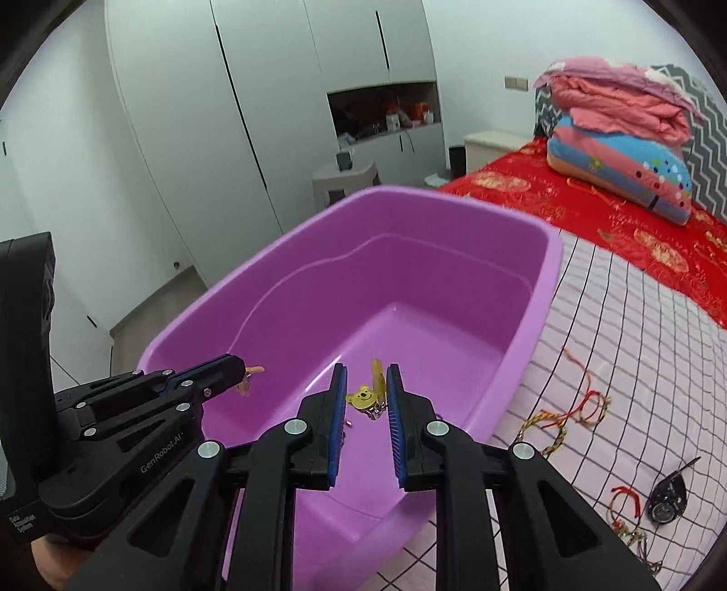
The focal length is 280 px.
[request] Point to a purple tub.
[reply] (541,282)
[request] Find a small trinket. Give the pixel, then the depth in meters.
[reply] (245,383), 0.183 m
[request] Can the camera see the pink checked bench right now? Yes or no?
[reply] no
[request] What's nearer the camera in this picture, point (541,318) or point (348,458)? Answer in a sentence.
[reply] For point (541,318) versus point (348,458), closer to the camera is point (541,318).
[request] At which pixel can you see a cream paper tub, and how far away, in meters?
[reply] I'd need a view that shows the cream paper tub, and this one doesn't.
